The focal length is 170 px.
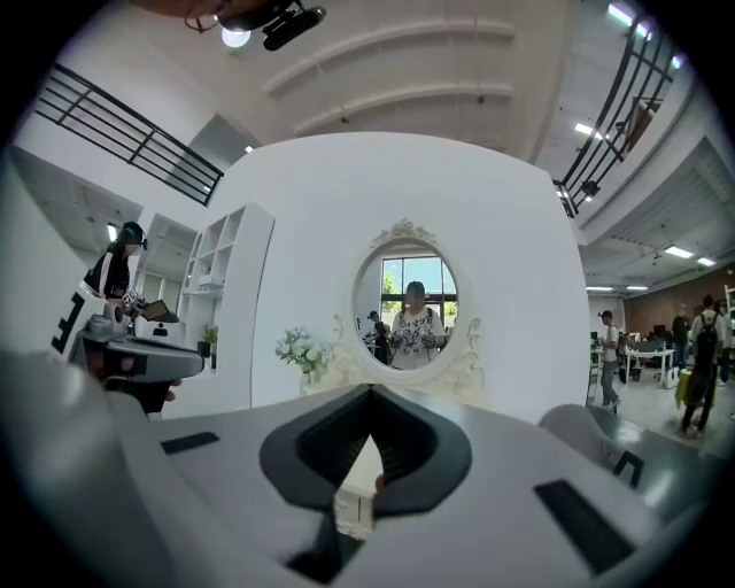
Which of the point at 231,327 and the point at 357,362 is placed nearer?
the point at 357,362

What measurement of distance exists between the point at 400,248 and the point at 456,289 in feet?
1.028

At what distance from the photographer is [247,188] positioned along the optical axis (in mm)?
1504

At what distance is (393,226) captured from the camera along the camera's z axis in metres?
0.772

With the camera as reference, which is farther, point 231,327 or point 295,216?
point 295,216

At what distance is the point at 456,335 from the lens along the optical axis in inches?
24.27

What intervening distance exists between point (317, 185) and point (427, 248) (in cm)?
91.2

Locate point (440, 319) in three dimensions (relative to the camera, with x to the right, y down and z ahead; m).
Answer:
(0.284, 0.089, 0.673)

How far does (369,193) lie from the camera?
2.934 feet

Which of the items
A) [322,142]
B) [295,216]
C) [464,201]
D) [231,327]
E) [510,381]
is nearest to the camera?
[510,381]

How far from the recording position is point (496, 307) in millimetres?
602

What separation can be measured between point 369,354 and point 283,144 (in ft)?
7.997

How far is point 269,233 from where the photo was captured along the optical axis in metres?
1.132

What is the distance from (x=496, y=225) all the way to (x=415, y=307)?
0.537m

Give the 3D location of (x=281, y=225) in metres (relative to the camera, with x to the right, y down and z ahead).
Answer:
(-0.624, -0.513, 1.104)

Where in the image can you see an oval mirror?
[416,308]

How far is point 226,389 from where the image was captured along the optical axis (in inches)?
31.83

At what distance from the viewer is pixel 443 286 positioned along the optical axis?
0.691m
